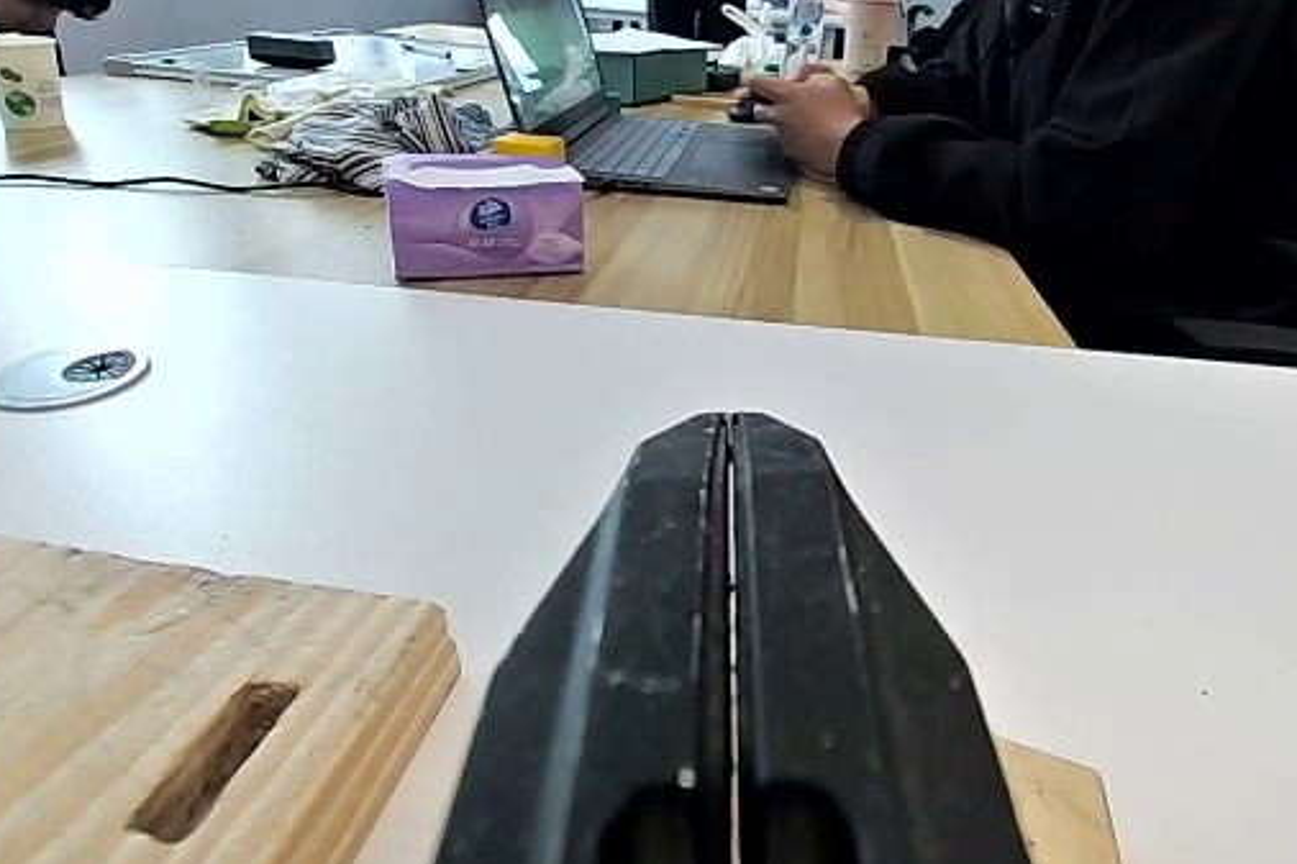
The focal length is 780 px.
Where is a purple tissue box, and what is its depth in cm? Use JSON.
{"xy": [465, 214], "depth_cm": 49.9}
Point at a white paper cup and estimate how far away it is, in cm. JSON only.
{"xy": [16, 65], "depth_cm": 79.0}
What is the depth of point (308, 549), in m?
0.260
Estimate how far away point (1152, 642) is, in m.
0.244
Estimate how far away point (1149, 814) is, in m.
0.193
